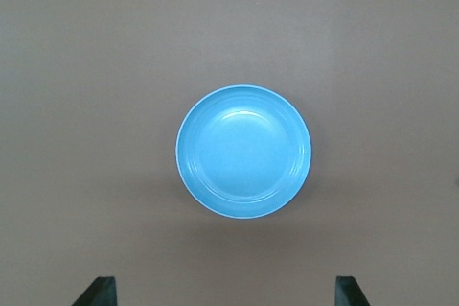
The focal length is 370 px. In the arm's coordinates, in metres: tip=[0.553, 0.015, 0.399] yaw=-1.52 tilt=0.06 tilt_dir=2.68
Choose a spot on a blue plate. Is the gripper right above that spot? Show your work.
Blue plate: at (243, 152)
Spot straight below the gripper: (250, 149)
Gap right in the image ≈ -0.011 m
Gap up in the image ≈ -0.004 m
Image right, in the arm's axes = (cos(yaw), sin(yaw)) = (cos(-1.52), sin(-1.52)) = (0.051, -0.999)
Image up, in the arm's axes = (-sin(yaw), cos(yaw)) = (0.999, 0.051)
Move = gap right · image right + gap up · image up = -0.011 · (0.051, -0.999) + (-0.004) · (0.999, 0.051) = (-0.005, 0.011) m
Goal = tip + move = (0.553, 0.015) + (-0.005, 0.011) = (0.548, 0.026) m
Distance to move = √((-0.005)² + 0.011²) = 0.012 m
Lined up (within 0.02 m)? 0.012 < 0.02, so yes
